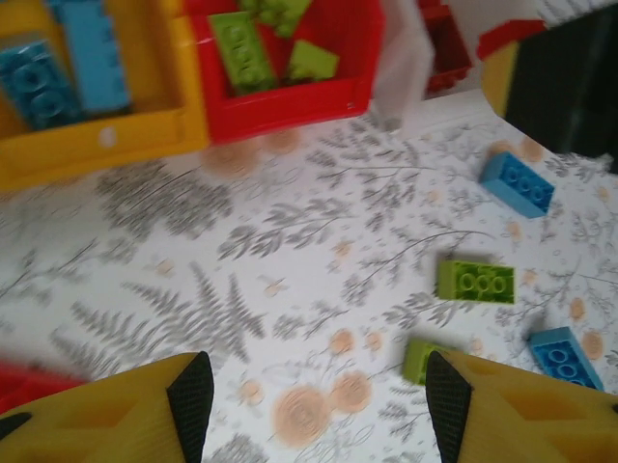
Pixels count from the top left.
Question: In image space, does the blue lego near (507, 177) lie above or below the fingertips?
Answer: Above

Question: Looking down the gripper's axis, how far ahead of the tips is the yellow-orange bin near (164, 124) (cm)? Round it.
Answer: Approx. 15 centimeters

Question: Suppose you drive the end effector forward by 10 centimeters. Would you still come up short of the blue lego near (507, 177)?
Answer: Yes

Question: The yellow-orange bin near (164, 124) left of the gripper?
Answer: Yes

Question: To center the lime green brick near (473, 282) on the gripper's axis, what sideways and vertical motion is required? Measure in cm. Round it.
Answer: Right: 13 centimeters, down: 10 centimeters

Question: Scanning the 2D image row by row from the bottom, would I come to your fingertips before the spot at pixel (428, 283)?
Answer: Yes

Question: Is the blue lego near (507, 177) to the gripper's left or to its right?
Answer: Right

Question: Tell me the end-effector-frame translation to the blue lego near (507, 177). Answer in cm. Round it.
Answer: Right: 17 centimeters, down: 3 centimeters, forward: 25 centimeters

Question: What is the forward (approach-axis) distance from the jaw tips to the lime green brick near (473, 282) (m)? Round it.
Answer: Approx. 0.18 meters

